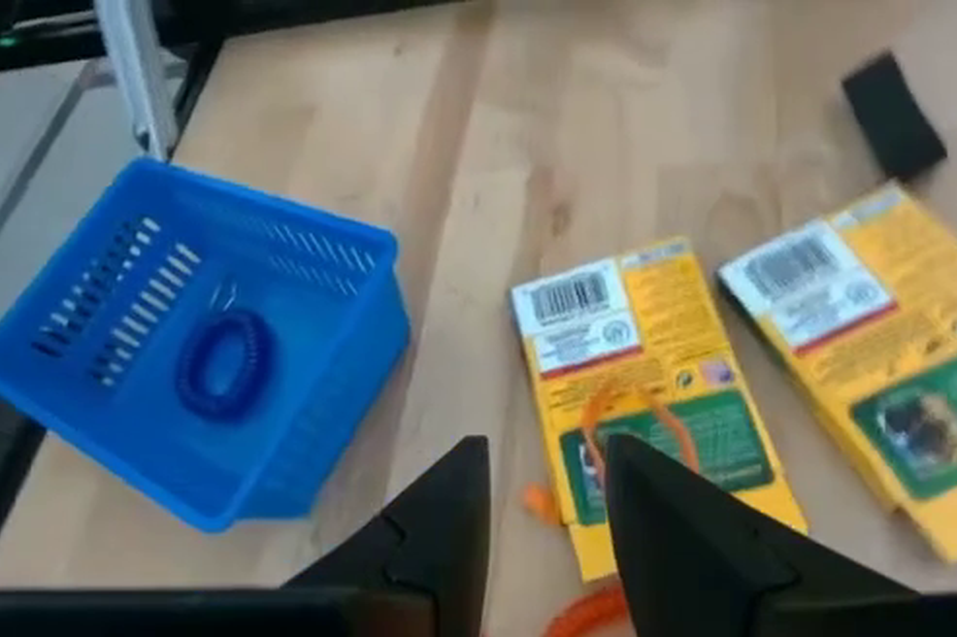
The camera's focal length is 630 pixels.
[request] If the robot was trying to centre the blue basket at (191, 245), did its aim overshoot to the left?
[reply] no
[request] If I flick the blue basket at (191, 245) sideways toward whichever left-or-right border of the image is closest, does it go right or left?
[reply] left
